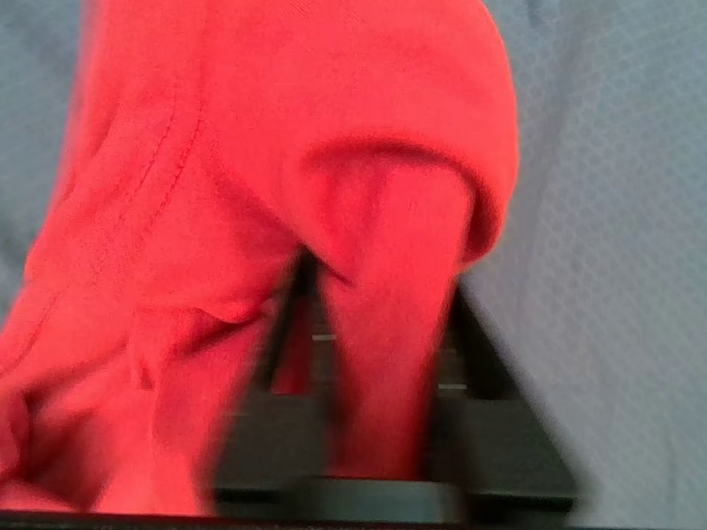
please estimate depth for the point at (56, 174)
19.5 centimeters.
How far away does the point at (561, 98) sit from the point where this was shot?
22.6 centimeters.
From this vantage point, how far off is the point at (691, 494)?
25.4 centimeters.
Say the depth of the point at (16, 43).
18.8 centimeters.
